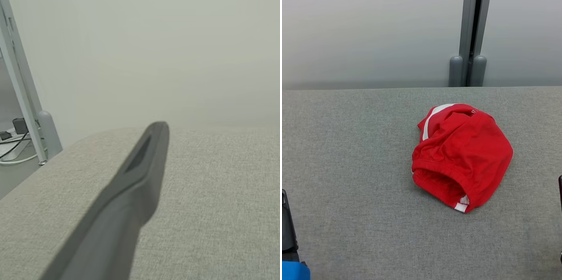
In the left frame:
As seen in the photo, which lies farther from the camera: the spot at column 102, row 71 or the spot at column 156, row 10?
The spot at column 102, row 71.

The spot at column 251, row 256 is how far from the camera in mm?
Around 237 millimeters.

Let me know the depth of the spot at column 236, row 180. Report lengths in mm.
Around 323 millimeters.

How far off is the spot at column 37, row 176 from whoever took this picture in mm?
Around 467 millimeters.

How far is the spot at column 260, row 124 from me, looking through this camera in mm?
Around 717 millimeters.

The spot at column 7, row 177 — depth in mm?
Around 1227 millimeters.

